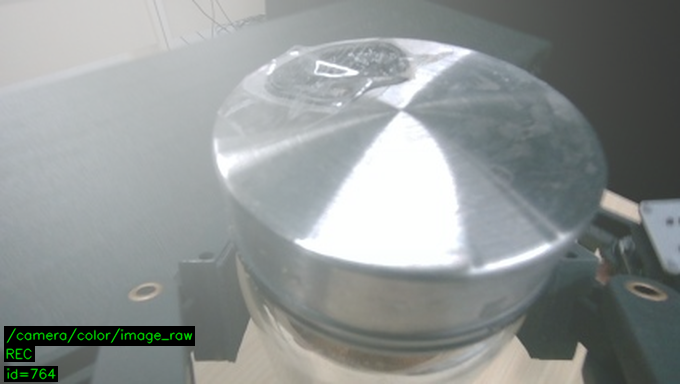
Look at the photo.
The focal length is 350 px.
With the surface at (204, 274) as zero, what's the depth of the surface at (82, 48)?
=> ~1114 millimetres.
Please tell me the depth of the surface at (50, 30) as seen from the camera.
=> ~1099 millimetres.
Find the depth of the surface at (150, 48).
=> ~1356 millimetres.
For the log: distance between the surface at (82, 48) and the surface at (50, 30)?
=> ~96 millimetres.
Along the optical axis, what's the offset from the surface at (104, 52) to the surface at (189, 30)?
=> ~196 millimetres.
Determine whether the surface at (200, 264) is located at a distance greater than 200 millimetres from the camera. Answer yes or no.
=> No.
